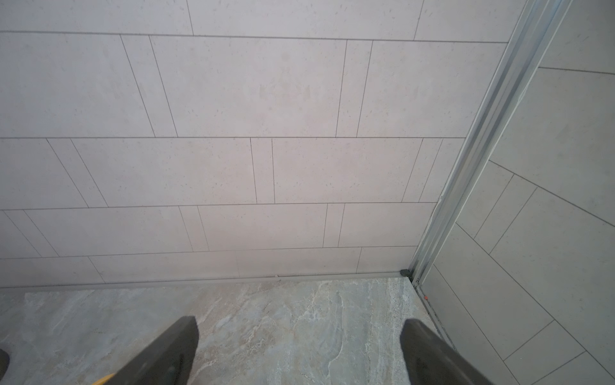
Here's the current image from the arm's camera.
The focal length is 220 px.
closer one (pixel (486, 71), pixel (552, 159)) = pixel (552, 159)
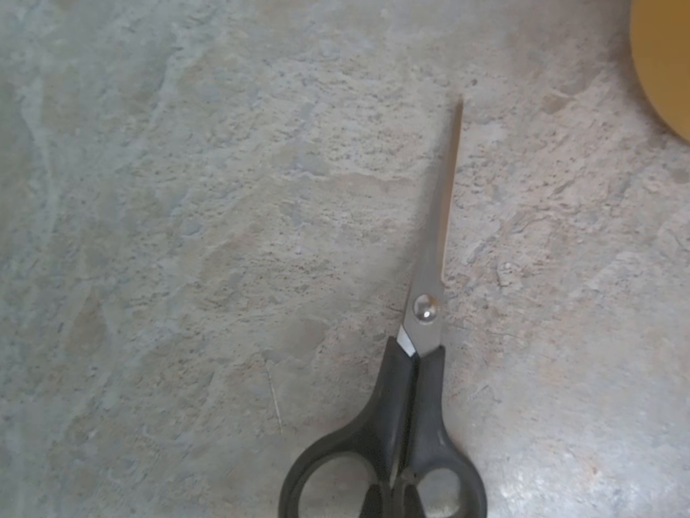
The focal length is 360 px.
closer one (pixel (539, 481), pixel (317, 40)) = pixel (539, 481)
